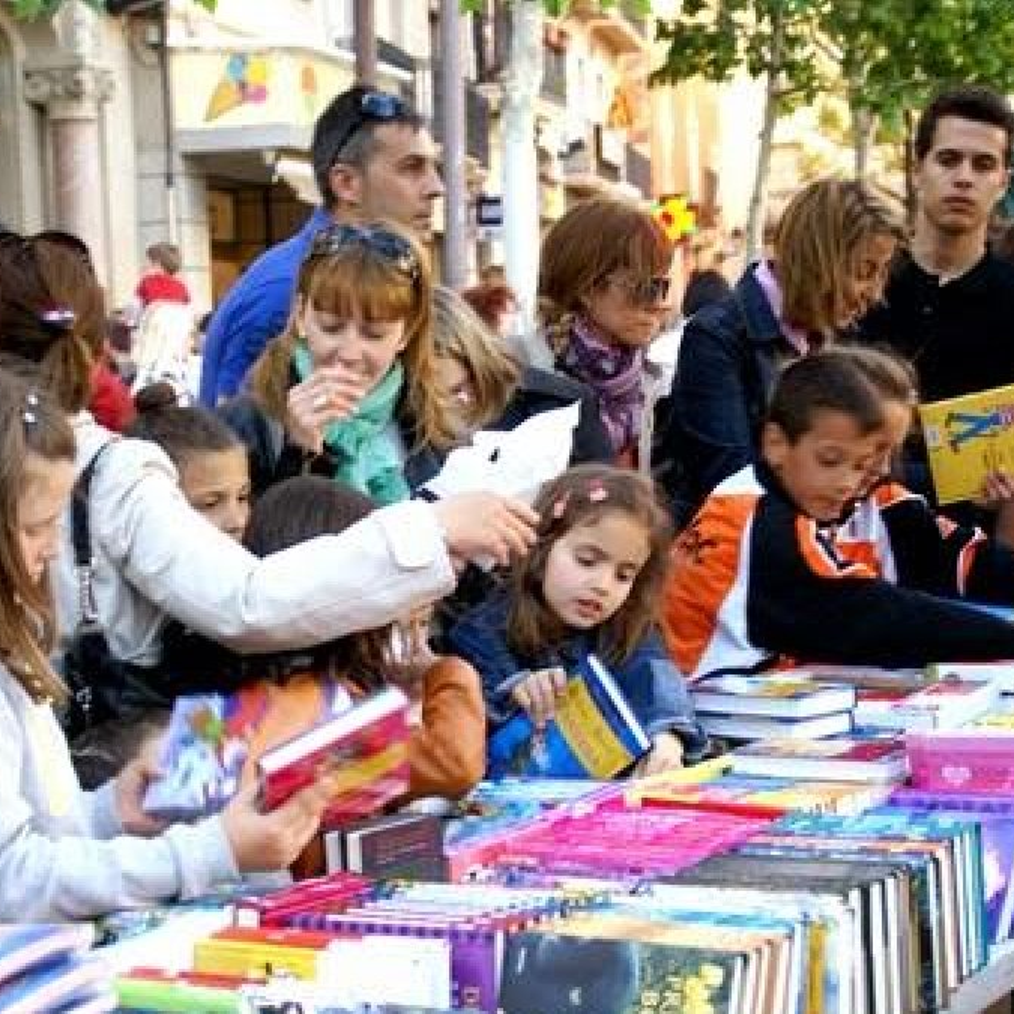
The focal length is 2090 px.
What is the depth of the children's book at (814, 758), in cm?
346.1
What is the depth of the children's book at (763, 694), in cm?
387.9
